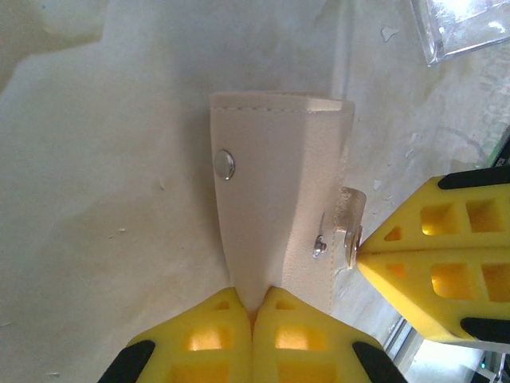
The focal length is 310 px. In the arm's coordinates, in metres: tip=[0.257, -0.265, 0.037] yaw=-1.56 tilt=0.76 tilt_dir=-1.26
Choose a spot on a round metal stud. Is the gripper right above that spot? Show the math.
Round metal stud: at (225, 163)
Going straight down, the gripper lands at: (207, 278)
Error right in the picture ≈ -0.009 m (measured parallel to the ground, though from here the point appears right of the landing spot)
Error up in the picture ≈ 0.044 m
Picture right, in the arm's axes = (cos(yaw), sin(yaw)) = (cos(-1.56), sin(-1.56)) = (0.011, -1.000)
Picture up, in the arm's axes = (-sin(yaw), cos(yaw)) = (1.000, 0.011)
Move = error right × picture right + error up × picture up = -0.009 × (0.011, -1.000) + 0.044 × (1.000, 0.011) = (0.044, 0.009) m
Goal = tip + move = (0.257, -0.265) + (0.044, 0.009) = (0.301, -0.256) m
Distance to move = √(0.044² + 0.009²) = 0.045 m
Lined up (within 0.02 m)? 0.045 ≥ 0.02, so no
